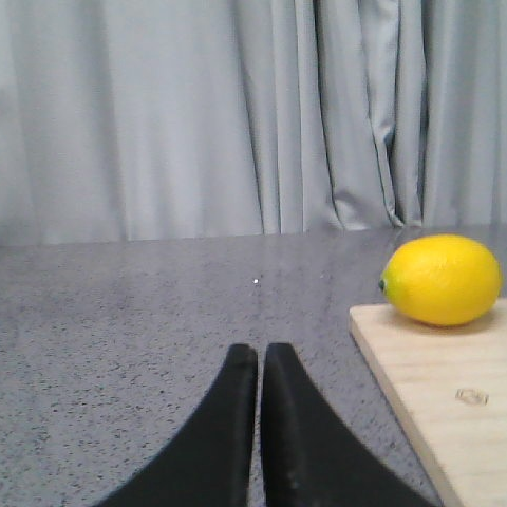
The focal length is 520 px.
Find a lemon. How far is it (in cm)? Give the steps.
Position in the image: (443, 279)
Edges: (389, 261), (496, 297)
Size in pixels = sqrt((496 - 389)**2 + (297 - 261)**2) = 113 px
True size ~ 7.8 cm
Depth = focal length * true size / size in pixels = 520 * 7.8 / 113 = 35.9 cm
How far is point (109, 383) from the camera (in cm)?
36.5
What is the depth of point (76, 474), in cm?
27.7
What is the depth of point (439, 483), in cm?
25.0
